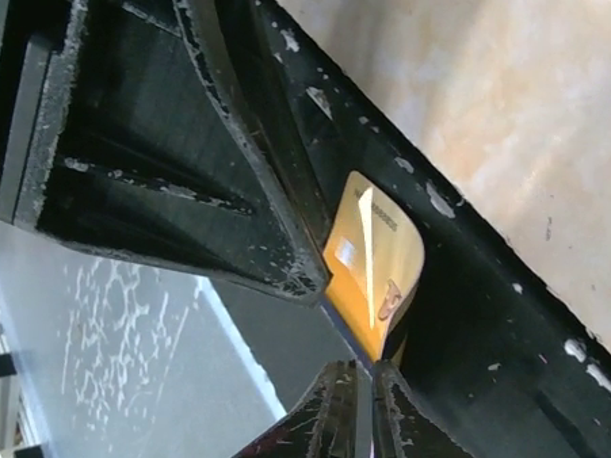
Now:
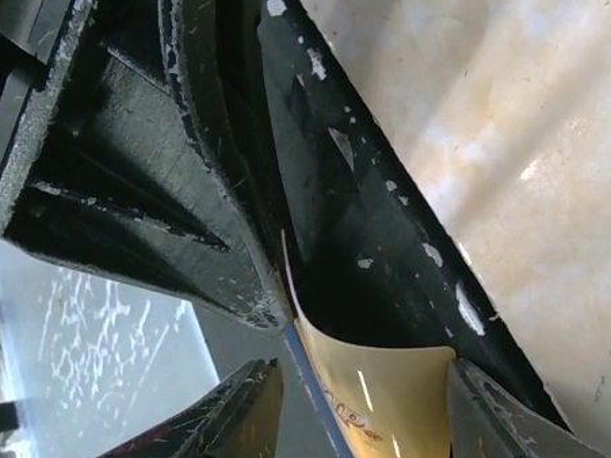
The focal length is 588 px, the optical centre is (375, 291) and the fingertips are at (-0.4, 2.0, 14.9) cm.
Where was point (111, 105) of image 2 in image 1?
[126, 77]
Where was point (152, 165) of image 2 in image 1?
[169, 136]
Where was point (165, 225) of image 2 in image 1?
[191, 192]
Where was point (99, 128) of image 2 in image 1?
[116, 103]
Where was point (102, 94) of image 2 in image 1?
[116, 68]
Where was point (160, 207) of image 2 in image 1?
[182, 177]
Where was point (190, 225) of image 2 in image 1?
[214, 191]
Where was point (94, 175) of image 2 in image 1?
[115, 153]
